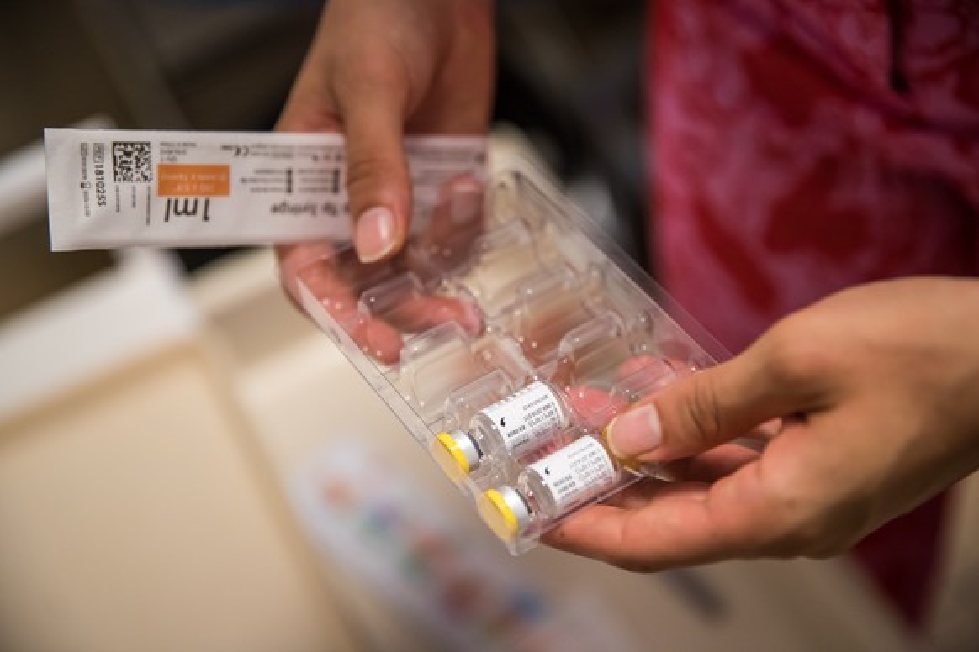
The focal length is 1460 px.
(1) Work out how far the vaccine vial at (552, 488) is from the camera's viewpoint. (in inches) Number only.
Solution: 13.7
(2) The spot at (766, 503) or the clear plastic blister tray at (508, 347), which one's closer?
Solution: spot at (766, 503)
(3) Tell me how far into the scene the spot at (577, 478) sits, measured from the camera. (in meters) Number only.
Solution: 0.351
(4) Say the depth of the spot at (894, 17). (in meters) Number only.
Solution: 0.373
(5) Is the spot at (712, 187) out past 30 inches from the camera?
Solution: No
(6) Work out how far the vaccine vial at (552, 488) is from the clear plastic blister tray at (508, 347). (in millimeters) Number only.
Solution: 54
